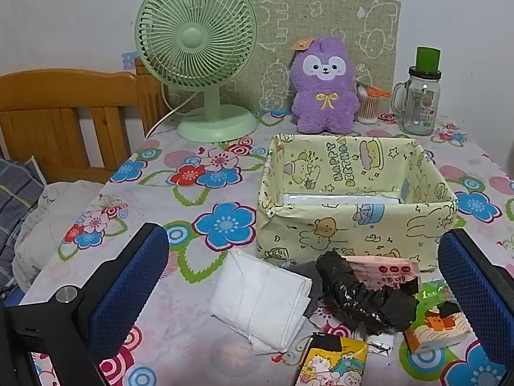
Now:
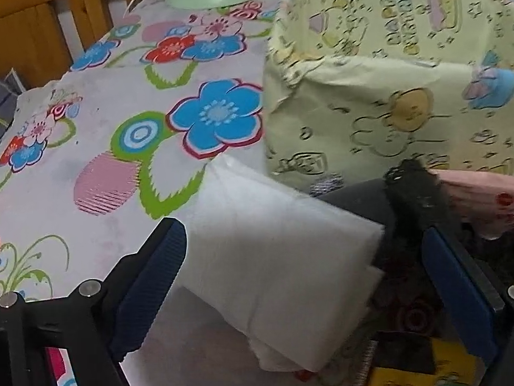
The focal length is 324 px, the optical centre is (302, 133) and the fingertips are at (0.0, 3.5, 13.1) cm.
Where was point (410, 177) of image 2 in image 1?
[328, 259]
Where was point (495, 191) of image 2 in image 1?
[377, 265]
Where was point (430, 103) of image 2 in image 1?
[335, 224]
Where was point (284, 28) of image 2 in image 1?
[266, 188]
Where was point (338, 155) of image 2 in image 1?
[294, 249]
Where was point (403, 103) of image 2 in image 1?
[321, 224]
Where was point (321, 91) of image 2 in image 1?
[283, 220]
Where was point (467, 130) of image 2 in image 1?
[361, 235]
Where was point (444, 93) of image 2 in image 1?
[342, 219]
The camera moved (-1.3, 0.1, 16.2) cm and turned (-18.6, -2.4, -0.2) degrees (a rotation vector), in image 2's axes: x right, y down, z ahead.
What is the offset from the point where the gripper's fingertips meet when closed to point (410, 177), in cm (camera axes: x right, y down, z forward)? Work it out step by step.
In image 1: (328, 259)
Lens distortion: small
With the camera's turn undone = (328, 259) rotated by (18.6, 2.4, 0.2) degrees = (339, 148)
Parallax in x = 339 - 410 = -71 px
Pixels from centre = 339 - 302 = 37 px
Depth = (focal length · move right - pixels from centre · move ahead) / parallax = (324 · (-1.3) - 37 · 16.2) / (-71) = (-421.2 - 599.4) / (-71) = -1020.6 / (-71) = 14.4 cm
Right of the camera ≈ 5.0 cm
Down from the camera ≈ 2.0 cm
Offset = (right, down, depth) - fingertips = (5.0, 2.0, 14.4) - (0.0, 3.5, 13.1) = (5.0, -1.5, 1.3) cm
Would the fingertips close on that exact spot? no
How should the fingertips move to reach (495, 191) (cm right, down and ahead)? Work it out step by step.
In image 1: (377, 265)
Lens distortion: too large to triangulate
Estimated depth ≈ 13.4 cm
Right of the camera ≈ 9.3 cm
Down from the camera ≈ 2.8 cm
Offset = (right, down, depth) - fingertips = (9.3, 2.8, 13.4) - (0.0, 3.5, 13.1) = (9.3, -0.7, 0.3) cm
Would the fingertips close on that exact spot? no
